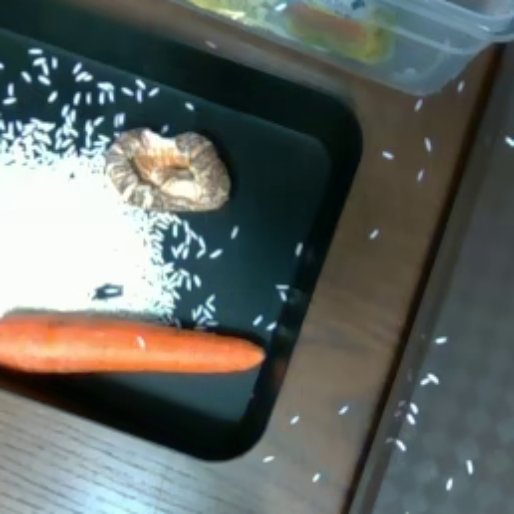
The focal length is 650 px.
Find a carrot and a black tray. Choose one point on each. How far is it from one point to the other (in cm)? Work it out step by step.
Carrot: at (42, 345), depth: about 31.9 cm
Black tray: at (281, 128), depth: about 34.9 cm
Offset across the image: about 16.7 cm
Depth offset = 34.9 - 31.9 = 3.0 cm
Total distance = sqrt(offset across the image^2 + depth offset^2) = sqrt(16.7^2 + 3.0^2) = 17.0 cm
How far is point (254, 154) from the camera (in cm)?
34.8
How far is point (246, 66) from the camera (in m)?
0.347
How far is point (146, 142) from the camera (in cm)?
33.6
